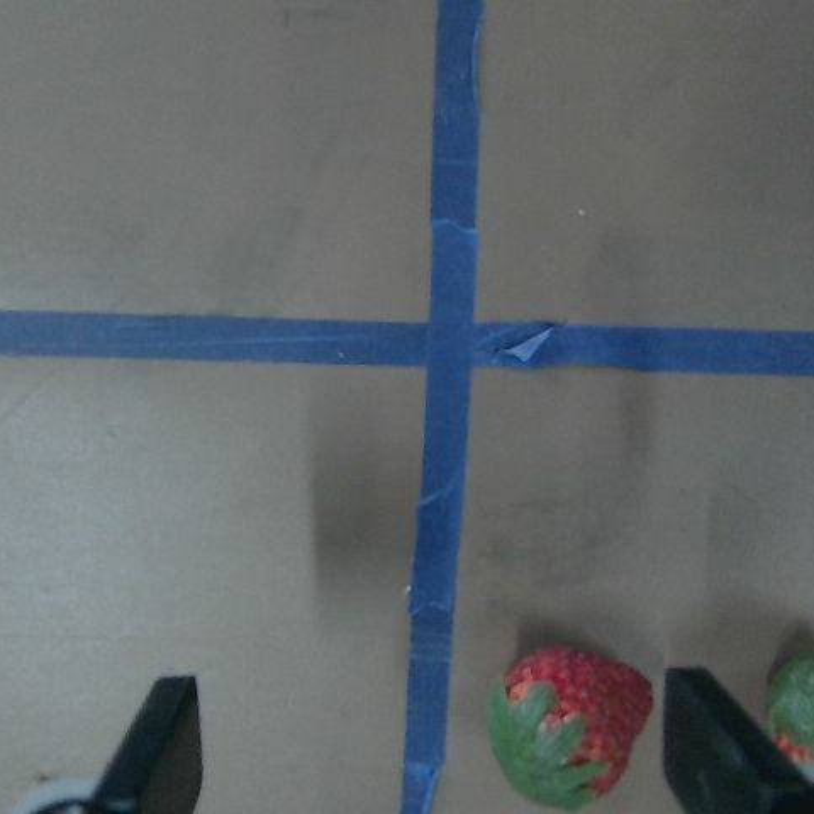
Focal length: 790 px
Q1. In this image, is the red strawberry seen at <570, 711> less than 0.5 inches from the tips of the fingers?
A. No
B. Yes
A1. A.

